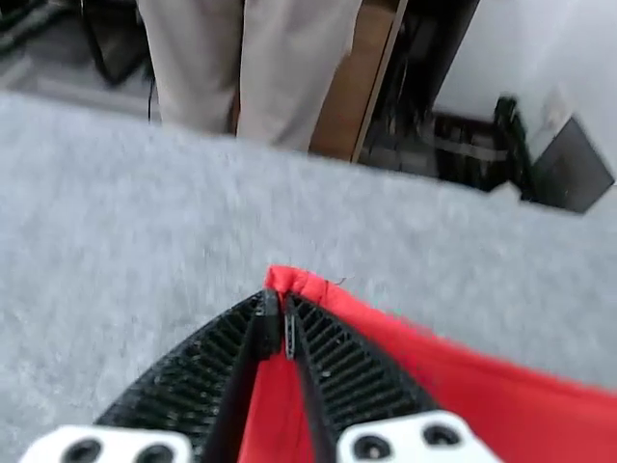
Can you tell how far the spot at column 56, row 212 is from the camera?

31.0 centimeters

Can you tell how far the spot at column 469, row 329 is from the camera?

28.4 centimeters

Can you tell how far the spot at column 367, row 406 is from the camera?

8.4 centimeters

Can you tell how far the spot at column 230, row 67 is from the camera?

65.5 centimeters

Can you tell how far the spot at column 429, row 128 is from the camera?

132.5 centimeters

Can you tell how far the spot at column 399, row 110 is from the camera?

136.9 centimeters

